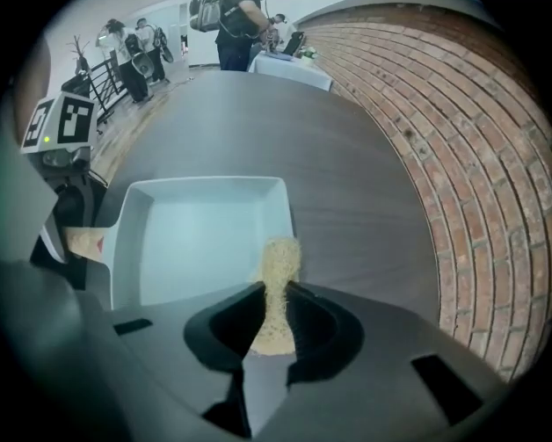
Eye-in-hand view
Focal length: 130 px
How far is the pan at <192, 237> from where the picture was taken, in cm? 14 cm.
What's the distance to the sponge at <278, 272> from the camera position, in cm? 11 cm.
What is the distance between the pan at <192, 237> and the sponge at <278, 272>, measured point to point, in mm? 109 mm.
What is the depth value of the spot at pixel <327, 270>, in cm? 17 cm.
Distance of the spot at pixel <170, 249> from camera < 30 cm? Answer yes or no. Yes.
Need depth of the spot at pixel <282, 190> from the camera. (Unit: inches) 6 in.
